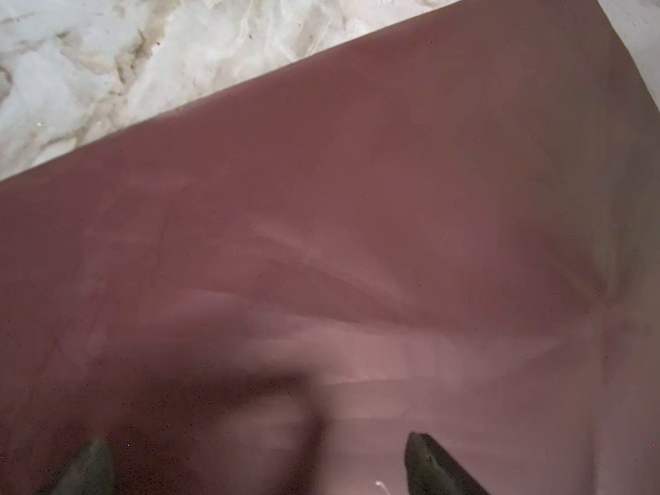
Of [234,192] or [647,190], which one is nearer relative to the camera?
[234,192]

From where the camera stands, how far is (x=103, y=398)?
0.09 metres

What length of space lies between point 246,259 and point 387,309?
0.05m

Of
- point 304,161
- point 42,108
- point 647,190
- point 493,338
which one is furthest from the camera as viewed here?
point 647,190

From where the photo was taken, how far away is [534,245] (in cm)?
17.5

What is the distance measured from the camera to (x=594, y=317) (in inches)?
7.14

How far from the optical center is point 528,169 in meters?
0.18

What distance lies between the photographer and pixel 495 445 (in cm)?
14.5

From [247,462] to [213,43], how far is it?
127mm

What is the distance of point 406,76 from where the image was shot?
16.4 centimetres

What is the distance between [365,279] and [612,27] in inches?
8.18

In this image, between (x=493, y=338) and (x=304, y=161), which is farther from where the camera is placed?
(x=493, y=338)

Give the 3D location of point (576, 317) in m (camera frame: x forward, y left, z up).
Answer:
(0.177, -0.097, -0.027)

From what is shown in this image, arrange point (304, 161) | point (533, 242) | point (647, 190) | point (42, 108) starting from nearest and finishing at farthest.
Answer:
1. point (42, 108)
2. point (304, 161)
3. point (533, 242)
4. point (647, 190)

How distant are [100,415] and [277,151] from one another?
0.09 m

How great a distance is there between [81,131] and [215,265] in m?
0.06

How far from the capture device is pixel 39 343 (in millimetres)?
87

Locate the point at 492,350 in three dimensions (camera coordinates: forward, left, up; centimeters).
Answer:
(15.3, -5.7, -3.5)

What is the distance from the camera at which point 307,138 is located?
13.7 centimetres

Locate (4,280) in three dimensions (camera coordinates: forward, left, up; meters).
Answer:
(0.085, 0.085, -0.008)

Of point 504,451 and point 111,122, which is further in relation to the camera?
point 504,451

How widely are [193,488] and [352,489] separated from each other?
48mm

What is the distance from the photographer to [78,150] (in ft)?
0.33
